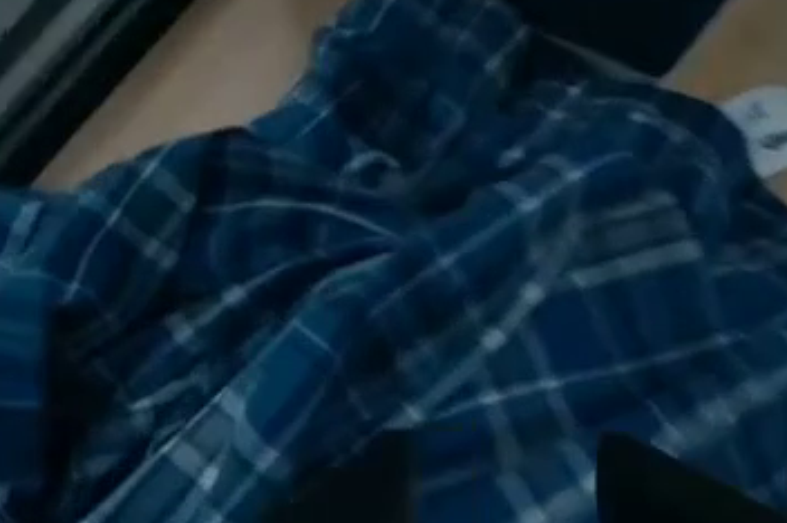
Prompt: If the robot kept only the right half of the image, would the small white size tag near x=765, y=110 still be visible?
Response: yes

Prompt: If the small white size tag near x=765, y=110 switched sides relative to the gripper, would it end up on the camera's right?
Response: no

